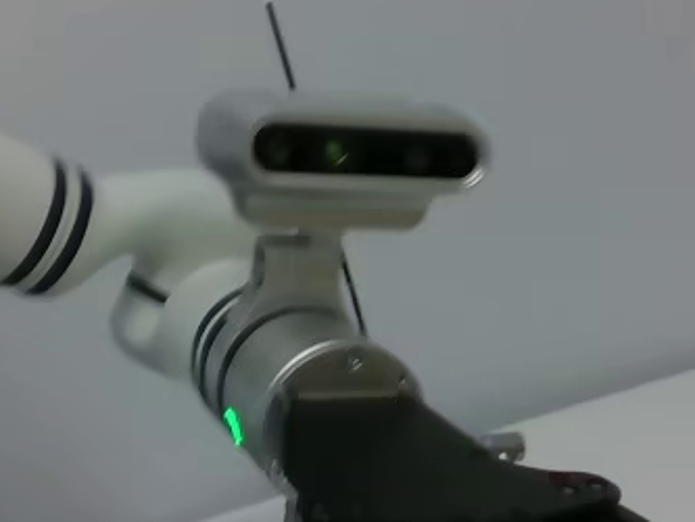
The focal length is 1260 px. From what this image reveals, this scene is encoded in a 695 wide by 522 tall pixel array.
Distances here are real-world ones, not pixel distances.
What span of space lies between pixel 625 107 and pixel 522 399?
20.8cm

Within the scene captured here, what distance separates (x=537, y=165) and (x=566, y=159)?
2.0 centimetres

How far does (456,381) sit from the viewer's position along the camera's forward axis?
861 mm

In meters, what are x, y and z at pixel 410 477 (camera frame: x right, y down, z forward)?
(0.018, 0.063, 0.368)

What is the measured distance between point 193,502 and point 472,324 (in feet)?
0.73

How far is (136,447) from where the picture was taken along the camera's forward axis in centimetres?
83.9

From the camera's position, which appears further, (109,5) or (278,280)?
(109,5)

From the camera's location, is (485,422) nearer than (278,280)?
No

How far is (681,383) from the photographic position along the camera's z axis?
831 millimetres

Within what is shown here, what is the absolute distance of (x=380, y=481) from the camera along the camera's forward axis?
1.206ft

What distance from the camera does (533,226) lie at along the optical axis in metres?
0.84

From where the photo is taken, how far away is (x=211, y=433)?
2.743ft

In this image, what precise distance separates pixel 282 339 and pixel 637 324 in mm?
473

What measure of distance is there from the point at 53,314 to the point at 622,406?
0.37m

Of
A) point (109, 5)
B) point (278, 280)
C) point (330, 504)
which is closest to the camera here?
point (330, 504)

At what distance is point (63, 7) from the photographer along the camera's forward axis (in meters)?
0.80

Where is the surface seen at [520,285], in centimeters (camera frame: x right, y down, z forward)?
(11.7, 1.6, 85.1)

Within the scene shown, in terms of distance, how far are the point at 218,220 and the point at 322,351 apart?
11.4 centimetres

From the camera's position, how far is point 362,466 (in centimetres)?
37.8

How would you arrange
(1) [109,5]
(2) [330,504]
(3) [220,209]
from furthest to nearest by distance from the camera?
(1) [109,5] → (3) [220,209] → (2) [330,504]

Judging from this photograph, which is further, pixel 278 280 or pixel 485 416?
pixel 485 416

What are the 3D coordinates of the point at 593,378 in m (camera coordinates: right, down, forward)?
(0.169, 0.081, 0.865)

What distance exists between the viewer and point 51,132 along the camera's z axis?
813 millimetres
